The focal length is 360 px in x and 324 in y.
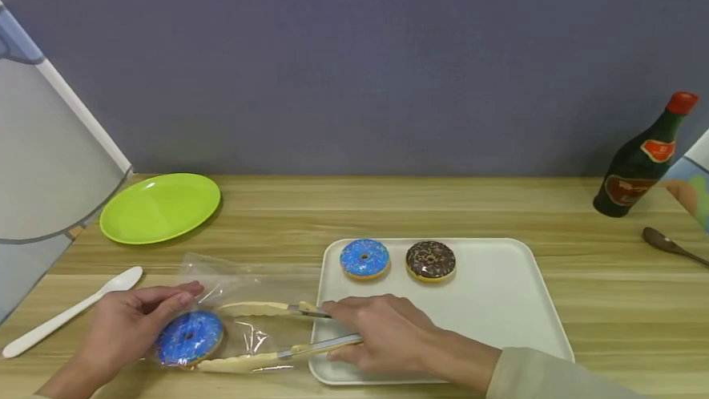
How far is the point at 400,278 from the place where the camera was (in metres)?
0.505

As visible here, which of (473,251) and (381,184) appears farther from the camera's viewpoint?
(381,184)

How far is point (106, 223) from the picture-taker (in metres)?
0.591

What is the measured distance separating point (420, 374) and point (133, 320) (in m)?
0.295

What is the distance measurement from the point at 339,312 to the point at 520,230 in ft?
1.106

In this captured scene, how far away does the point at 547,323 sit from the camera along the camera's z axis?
1.402ft

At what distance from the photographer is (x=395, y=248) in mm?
543

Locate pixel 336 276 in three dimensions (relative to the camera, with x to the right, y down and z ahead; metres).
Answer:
(-0.024, 0.119, 0.512)

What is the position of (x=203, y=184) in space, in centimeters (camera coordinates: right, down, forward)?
(-24.7, -2.8, 62.7)

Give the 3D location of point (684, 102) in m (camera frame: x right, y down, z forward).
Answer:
(0.435, -0.142, 0.433)

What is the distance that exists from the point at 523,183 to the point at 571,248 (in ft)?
0.565

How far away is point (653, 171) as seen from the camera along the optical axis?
0.484 meters

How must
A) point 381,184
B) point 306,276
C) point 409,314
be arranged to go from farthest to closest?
point 381,184 → point 306,276 → point 409,314

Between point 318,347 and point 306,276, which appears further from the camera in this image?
point 306,276

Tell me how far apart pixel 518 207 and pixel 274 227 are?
41.2cm

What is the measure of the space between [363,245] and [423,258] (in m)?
0.086

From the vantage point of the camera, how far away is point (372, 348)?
1.170 ft

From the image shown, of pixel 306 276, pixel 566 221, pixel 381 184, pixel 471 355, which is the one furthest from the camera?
pixel 381 184

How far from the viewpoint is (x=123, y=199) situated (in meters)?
0.598

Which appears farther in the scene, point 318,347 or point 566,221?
point 566,221

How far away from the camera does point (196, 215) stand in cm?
58.9

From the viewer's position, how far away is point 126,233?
57.1 centimetres

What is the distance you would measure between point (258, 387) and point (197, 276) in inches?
6.85
